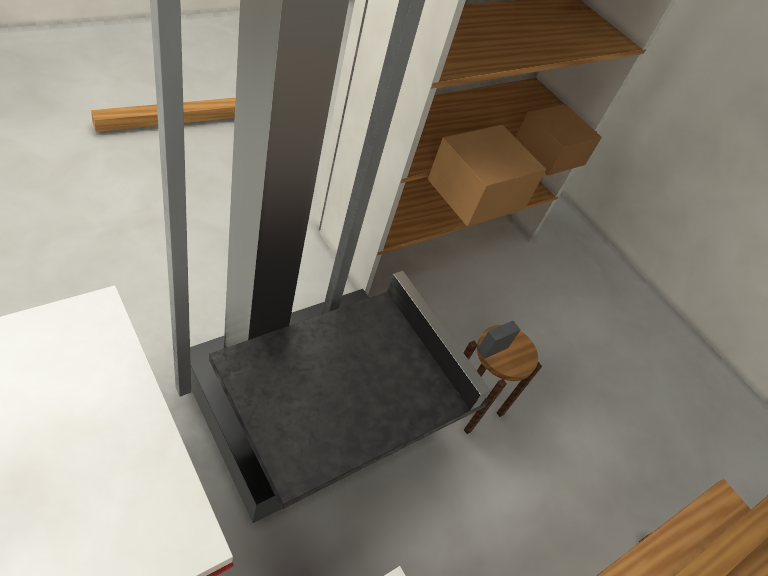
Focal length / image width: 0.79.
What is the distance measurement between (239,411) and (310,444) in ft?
0.893

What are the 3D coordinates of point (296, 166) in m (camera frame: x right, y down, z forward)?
(-0.259, -0.360, 1.818)

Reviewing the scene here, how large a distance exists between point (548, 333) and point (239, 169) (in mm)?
2267

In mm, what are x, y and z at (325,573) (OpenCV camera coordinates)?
(-238, 1160, 2495)

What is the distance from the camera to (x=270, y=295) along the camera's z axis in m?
2.264

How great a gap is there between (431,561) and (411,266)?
1673 mm

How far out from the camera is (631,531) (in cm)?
291.6

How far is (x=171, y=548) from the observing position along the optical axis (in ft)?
5.225

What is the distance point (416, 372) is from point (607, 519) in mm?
1327

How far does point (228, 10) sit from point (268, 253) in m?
3.741

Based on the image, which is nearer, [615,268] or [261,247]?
[261,247]

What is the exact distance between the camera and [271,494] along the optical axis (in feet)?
7.959

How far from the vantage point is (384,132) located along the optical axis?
1.984 m

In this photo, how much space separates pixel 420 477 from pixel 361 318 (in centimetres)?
87.0

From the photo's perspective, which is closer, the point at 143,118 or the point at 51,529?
the point at 51,529

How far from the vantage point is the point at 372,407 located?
7.404ft

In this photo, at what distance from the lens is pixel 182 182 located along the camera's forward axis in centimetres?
169.2

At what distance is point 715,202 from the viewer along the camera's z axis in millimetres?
3533

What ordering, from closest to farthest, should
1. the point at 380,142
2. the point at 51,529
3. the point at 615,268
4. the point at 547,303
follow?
1. the point at 51,529
2. the point at 380,142
3. the point at 547,303
4. the point at 615,268

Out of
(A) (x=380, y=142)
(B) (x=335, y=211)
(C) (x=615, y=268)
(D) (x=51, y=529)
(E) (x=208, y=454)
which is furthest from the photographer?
(C) (x=615, y=268)

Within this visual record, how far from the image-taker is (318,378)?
228.2 cm

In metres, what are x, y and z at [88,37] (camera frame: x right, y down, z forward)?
(-2.104, -1.783, 4.371)
